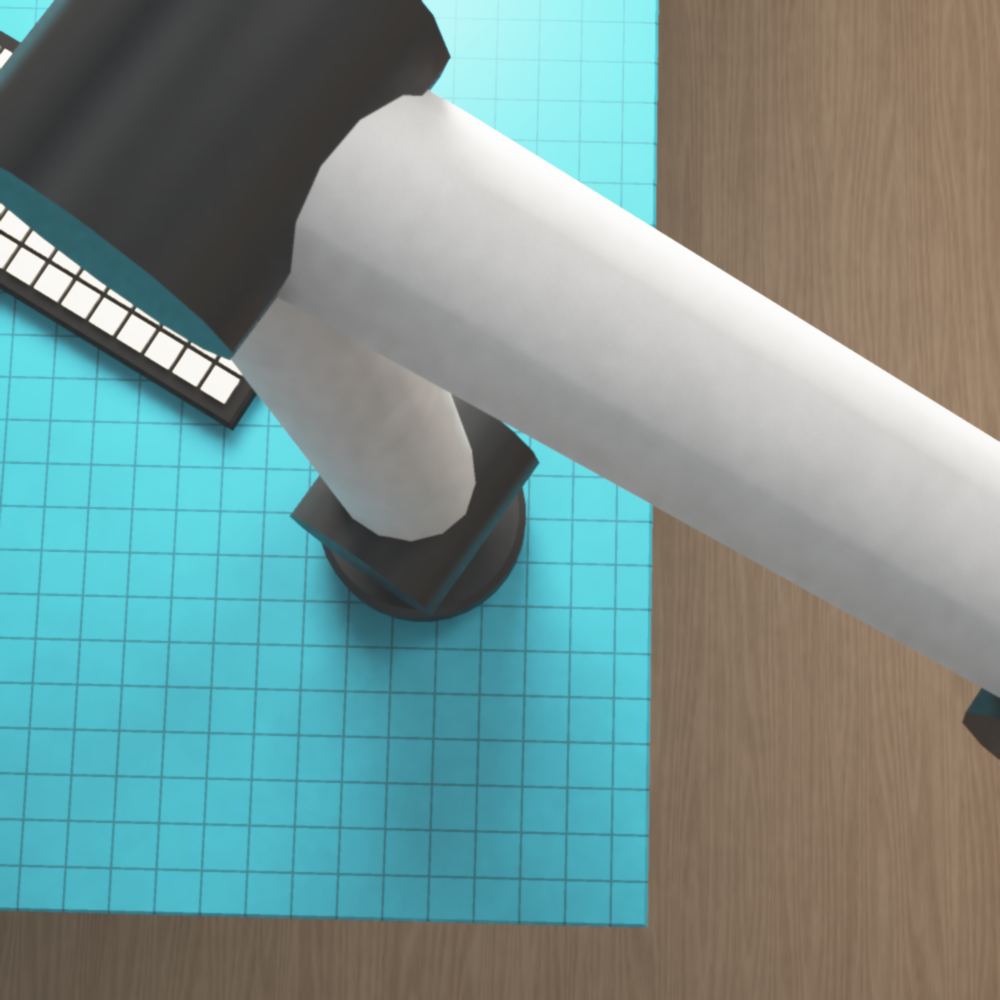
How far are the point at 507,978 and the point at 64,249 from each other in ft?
4.79

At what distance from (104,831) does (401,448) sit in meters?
0.39

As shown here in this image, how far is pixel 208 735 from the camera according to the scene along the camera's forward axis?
0.99 meters

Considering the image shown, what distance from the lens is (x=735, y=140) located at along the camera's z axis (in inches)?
77.21

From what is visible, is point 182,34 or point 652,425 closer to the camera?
point 182,34

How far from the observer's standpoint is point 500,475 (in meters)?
0.87

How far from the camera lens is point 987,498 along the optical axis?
1.645 feet

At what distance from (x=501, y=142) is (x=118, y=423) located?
0.60 m

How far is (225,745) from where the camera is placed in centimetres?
98.6

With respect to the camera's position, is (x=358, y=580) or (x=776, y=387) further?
(x=358, y=580)

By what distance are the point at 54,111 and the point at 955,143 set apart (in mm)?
1695

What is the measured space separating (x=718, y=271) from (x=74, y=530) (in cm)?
60.4

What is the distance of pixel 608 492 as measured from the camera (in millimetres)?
1009

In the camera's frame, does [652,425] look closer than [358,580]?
Yes

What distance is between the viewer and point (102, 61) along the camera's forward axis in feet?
1.34

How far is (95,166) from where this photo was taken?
15.95 inches

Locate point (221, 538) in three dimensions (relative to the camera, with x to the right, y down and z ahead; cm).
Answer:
(-15.9, 2.2, 100.5)

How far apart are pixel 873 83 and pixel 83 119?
1.69m

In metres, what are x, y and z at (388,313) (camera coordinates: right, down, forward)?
(-0.029, -0.048, 0.452)

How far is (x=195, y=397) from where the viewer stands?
1003 mm

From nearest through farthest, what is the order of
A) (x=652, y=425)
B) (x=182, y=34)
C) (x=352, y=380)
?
(x=182, y=34) → (x=652, y=425) → (x=352, y=380)

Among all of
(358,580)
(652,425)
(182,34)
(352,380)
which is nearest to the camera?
(182,34)

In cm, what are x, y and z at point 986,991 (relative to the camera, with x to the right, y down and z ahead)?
(50.0, 50.5, 181.4)
